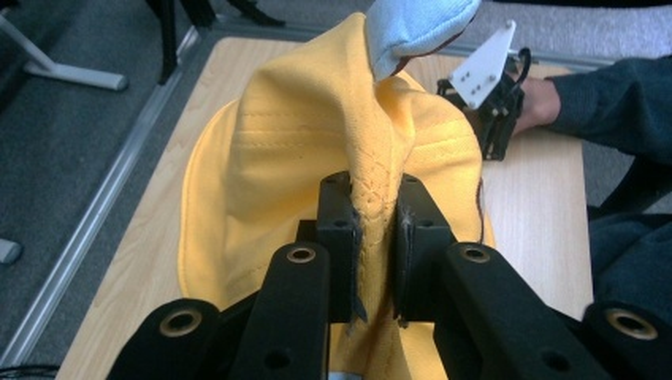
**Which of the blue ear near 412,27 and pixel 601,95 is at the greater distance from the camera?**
pixel 601,95

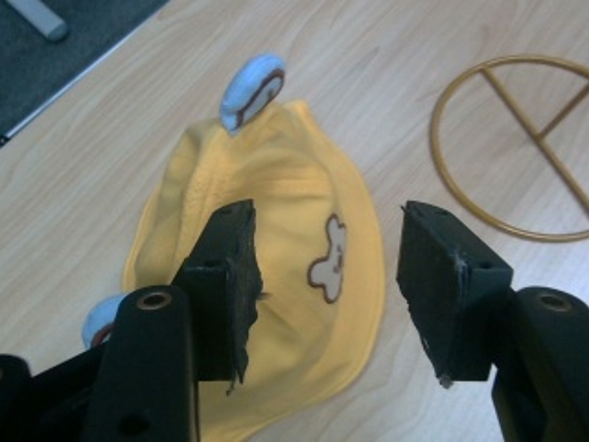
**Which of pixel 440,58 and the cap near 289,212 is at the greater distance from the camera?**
pixel 440,58

